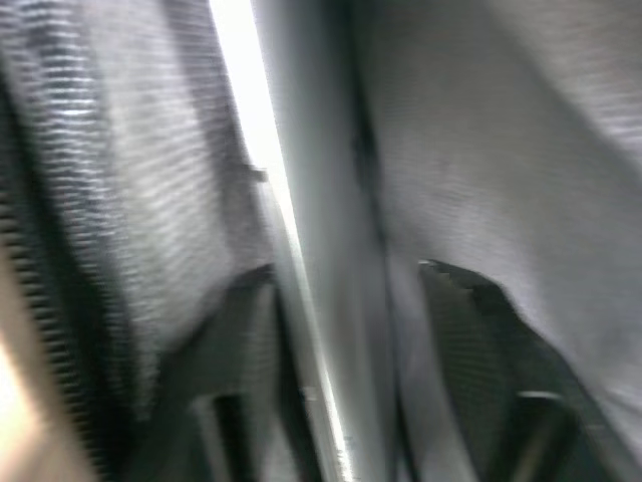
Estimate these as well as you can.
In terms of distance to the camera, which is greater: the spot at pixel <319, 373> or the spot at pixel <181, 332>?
spot at pixel <319, 373>
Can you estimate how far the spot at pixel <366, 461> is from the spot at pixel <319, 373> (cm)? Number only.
4.5
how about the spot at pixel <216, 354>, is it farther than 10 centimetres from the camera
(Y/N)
N
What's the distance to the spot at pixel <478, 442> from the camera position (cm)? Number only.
6.7
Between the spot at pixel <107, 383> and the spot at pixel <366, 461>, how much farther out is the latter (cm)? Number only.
5.3
